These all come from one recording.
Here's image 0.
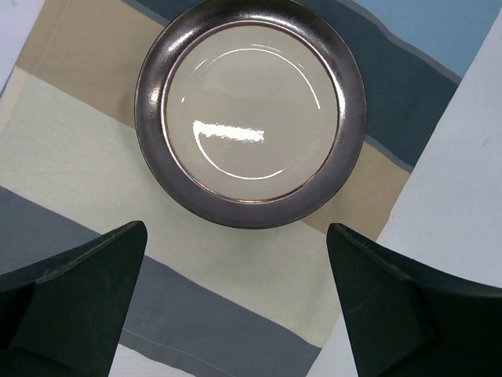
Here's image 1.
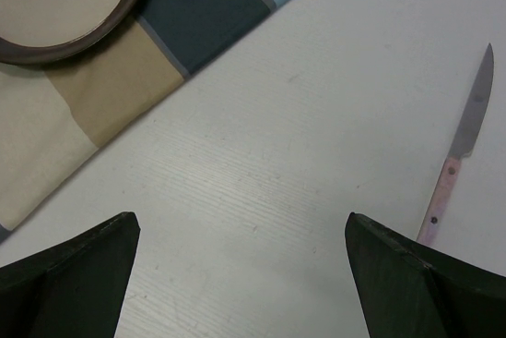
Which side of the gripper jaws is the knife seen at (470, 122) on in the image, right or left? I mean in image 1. Right.
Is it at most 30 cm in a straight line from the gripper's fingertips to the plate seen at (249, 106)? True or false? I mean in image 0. True.
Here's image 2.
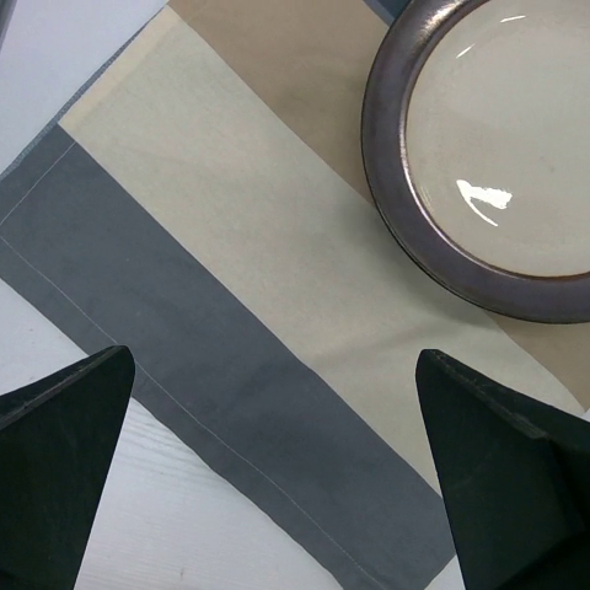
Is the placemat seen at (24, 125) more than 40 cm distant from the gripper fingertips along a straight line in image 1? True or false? False.
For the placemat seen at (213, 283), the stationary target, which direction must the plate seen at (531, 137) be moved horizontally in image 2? Left.
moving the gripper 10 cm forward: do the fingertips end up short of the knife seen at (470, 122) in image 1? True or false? True.
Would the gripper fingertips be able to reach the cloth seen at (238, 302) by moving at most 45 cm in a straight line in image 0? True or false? True.
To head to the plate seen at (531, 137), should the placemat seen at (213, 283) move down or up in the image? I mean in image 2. Up.
